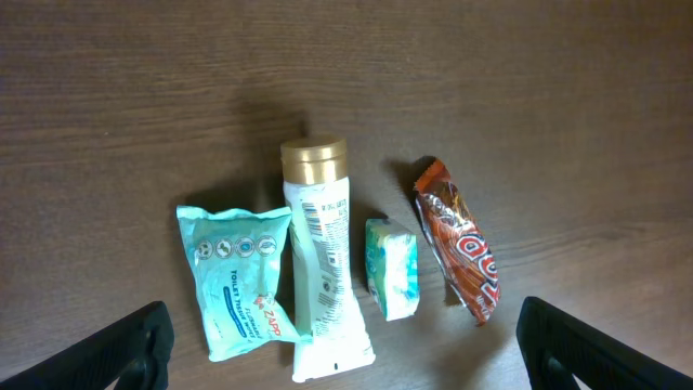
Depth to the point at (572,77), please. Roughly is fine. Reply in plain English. Roughly 15 in.
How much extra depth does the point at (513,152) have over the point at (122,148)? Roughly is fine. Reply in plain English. It's 4 in deeper.
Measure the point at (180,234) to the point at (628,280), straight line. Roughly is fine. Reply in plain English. Around 21 in, point to point.
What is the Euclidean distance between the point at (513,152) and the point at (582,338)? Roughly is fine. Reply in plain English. About 13 in, straight-line.
